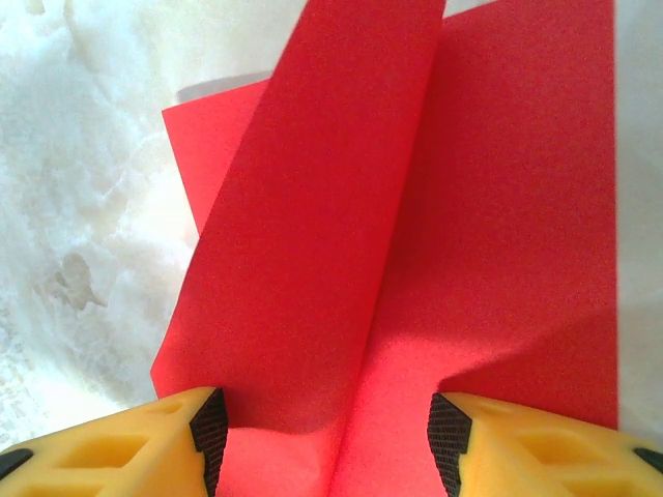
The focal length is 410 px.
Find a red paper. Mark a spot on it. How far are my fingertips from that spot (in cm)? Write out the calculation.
Where the fingertips would meet: at (334, 406), depth ≈ 9.3 cm
Red paper: at (495, 305), depth ≈ 7.6 cm
Ahead = object depth − fingertip depth = 7.6 − 9.3 = -1.7 cm
Right of the fingertips ≈ 3.0 cm
Down from the fingertips ≈ -2.5 cm
Straight-line distance = √(ahead² + right² + down²) = √((-1.7)² + 3.0² + (-2.5)²) = 4.3 cm
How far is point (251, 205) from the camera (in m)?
0.085
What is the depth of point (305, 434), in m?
0.096
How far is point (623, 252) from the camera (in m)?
0.063
